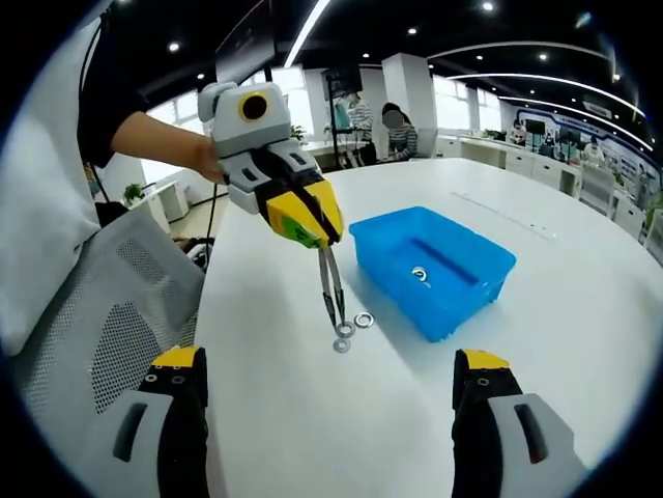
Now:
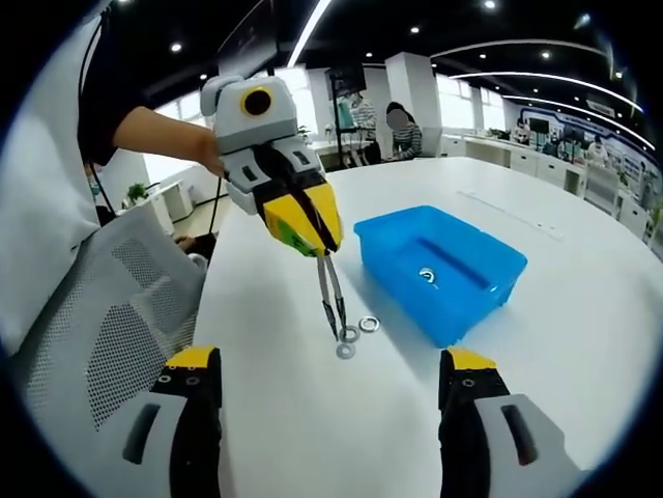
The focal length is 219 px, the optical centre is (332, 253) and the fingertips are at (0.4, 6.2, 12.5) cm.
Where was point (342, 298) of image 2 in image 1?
[342, 290]
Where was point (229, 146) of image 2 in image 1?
[227, 150]
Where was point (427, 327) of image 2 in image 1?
[419, 322]
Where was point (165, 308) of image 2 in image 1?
[166, 307]
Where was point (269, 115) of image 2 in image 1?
[265, 120]
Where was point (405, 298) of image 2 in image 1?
[398, 295]
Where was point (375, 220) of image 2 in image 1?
[369, 221]
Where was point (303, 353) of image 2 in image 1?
[300, 349]
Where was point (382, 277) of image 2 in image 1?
[377, 276]
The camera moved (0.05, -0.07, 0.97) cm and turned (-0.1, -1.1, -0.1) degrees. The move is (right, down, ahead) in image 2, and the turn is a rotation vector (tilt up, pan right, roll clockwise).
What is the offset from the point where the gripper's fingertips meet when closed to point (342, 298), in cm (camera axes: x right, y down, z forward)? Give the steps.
In image 1: (342, 290)
Lens distortion: small
Without the rotation = (342, 290) rotated by (0.1, 1.1, 0.1) degrees = (346, 290)
Parallax in y = 290 - 298 = -8 px, too small to triangulate
Estimated depth: about 16.5 cm
Right of the camera = (x - centre x) * depth / focal length = (342 - 332) * 16.5 / 219 = 0.8 cm
Down from the camera = (y - centre y) * depth / focal length = (298 - 253) * 16.5 / 219 = 3.4 cm
From the fingertips = (right, down, depth) - fingertips = (0.8, 3.4, 16.5) - (0.4, 6.2, 12.5) = (0.4, -2.8, 4.0) cm
Between the fingers? no
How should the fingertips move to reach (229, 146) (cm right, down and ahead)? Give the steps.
In image 1: (227, 150)
Lens distortion: too large to triangulate
Estimated depth: about 15.8 cm
Right of the camera: about -8.9 cm
Down from the camera: about -9.2 cm
From the fingertips = (right, down, depth) - fingertips = (-8.9, -9.2, 15.8) - (0.4, 6.2, 12.5) = (-9.3, -15.4, 3.3) cm
Between the fingers? no
